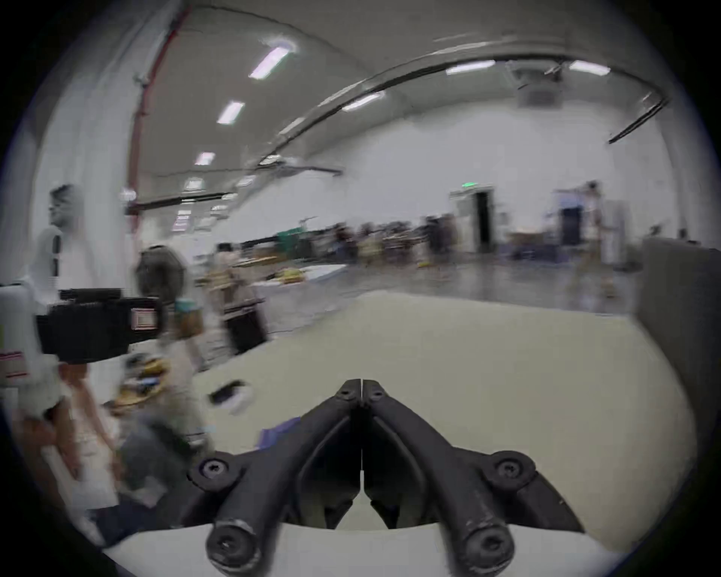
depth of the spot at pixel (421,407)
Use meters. Depth: 0.545 meters.
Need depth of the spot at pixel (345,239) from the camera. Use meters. Looks like 6.095 meters.
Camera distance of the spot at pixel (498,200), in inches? About 206.5 inches from the camera.
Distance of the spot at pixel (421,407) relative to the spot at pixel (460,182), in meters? 7.100 meters or so.
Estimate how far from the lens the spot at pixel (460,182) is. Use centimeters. 579.0 centimeters.
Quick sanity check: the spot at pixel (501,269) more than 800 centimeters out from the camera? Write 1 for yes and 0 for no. 0
